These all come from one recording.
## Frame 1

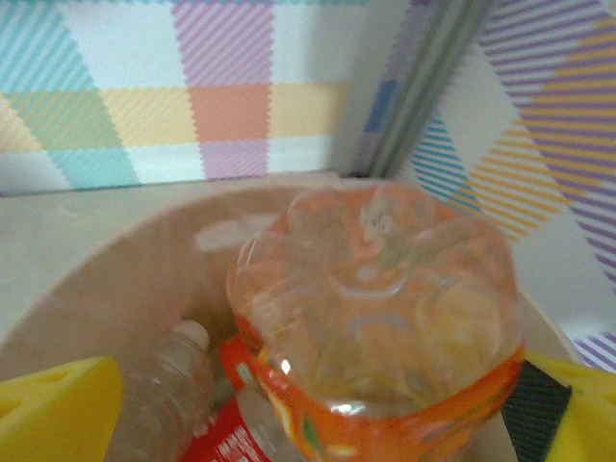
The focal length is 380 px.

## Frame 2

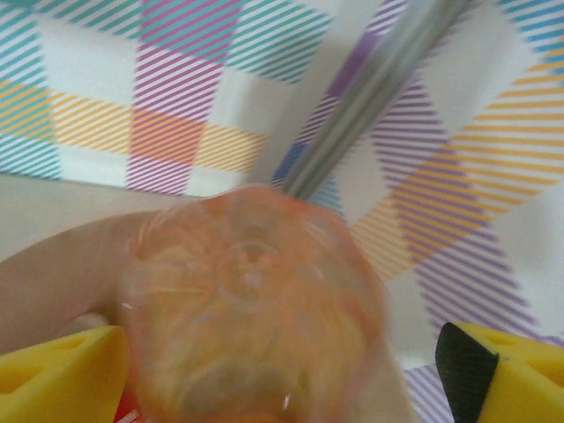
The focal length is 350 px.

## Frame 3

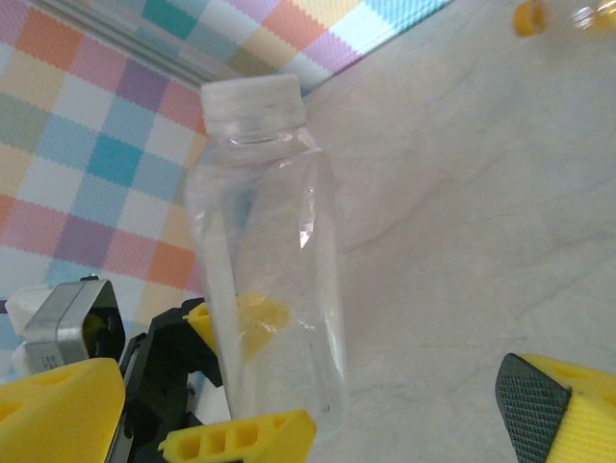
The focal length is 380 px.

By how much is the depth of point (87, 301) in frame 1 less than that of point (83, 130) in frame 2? 10.2 in
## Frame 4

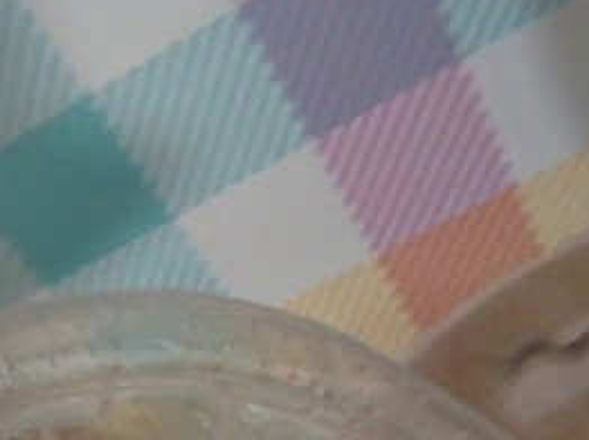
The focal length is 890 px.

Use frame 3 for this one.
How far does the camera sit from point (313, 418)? 7.0 in
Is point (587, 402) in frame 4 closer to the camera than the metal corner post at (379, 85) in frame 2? yes
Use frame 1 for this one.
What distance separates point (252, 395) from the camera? 8.6 in
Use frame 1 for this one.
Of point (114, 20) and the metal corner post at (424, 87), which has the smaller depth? point (114, 20)
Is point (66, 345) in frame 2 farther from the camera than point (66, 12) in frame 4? no
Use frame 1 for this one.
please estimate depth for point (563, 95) 10.5 in
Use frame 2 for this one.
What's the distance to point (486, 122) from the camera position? 11.2 in
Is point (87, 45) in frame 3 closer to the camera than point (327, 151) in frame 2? no
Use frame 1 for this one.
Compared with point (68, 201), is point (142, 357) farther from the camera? no
